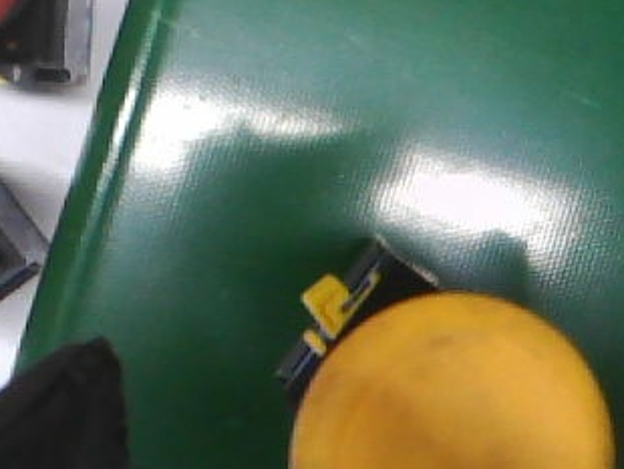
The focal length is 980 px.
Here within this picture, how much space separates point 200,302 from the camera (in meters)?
0.189

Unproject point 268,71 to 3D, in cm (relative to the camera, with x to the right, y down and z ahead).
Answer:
(-0.8, -3.1, 18.7)

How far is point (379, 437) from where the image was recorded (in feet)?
0.421

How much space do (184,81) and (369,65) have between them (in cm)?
3.5

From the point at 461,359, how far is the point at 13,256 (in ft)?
0.447

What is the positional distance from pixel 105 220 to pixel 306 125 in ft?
0.136

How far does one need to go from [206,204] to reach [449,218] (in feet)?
0.152

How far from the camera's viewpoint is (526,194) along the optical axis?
0.187m

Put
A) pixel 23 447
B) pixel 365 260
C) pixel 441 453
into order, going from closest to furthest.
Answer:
1. pixel 23 447
2. pixel 441 453
3. pixel 365 260

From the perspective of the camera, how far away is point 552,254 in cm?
18.8

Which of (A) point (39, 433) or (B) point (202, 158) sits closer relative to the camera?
(A) point (39, 433)

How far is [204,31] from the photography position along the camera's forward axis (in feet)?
0.613

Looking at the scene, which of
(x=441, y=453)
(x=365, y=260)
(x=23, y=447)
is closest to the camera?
(x=23, y=447)

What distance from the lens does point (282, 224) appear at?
18.9 cm

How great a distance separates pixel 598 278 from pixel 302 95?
6.7 cm

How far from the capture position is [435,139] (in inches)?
7.37

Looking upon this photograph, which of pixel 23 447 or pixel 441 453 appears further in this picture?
pixel 441 453

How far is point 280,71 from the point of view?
18.7 cm

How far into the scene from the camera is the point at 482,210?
0.188 m

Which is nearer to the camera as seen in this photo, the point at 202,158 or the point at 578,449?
the point at 578,449

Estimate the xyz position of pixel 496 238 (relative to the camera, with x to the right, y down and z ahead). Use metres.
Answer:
(0.035, 0.001, 0.188)

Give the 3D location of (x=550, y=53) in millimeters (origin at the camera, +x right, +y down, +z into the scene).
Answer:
(46, -35, 185)

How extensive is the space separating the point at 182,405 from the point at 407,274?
49mm
